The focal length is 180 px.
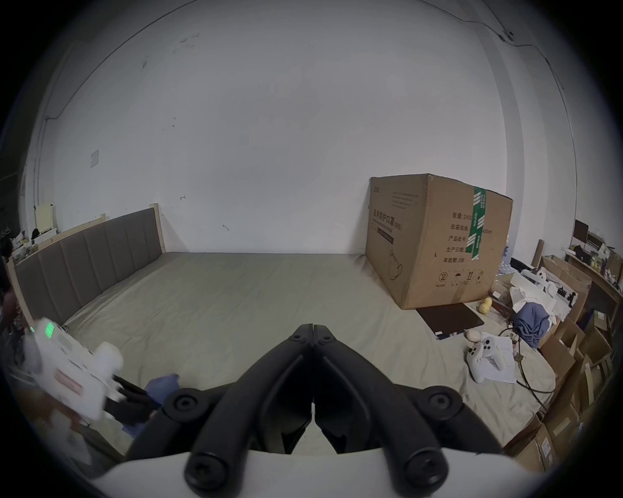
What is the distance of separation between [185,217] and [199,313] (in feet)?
2.801

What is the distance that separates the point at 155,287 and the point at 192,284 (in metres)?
0.214

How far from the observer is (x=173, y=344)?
1.335 feet

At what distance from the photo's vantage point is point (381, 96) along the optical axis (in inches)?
33.06

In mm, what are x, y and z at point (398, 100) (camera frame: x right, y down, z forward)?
(556, -952, 840)

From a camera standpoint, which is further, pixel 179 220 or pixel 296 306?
pixel 179 220

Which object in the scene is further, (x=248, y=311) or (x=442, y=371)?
(x=248, y=311)

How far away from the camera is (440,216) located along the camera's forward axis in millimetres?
502

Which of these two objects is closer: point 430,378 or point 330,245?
point 430,378

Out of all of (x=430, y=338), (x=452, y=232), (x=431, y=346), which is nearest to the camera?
(x=431, y=346)

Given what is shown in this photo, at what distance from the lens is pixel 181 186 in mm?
1028

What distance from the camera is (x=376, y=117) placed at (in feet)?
2.945

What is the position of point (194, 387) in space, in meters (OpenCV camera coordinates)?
(-0.277, 0.329, 0.298)

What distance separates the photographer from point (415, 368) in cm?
37.3

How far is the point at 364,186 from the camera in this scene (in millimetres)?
1056

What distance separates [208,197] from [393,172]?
119.9 cm

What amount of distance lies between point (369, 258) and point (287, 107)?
1048 millimetres

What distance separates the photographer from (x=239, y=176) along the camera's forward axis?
102.6 centimetres

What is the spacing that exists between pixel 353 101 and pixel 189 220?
1328 mm

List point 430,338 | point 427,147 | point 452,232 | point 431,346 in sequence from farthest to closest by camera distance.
point 427,147 > point 452,232 > point 430,338 > point 431,346

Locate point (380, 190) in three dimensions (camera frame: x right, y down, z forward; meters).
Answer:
(0.366, -0.314, 0.907)

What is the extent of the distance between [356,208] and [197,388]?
44.60 inches

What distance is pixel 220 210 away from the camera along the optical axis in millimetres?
1094
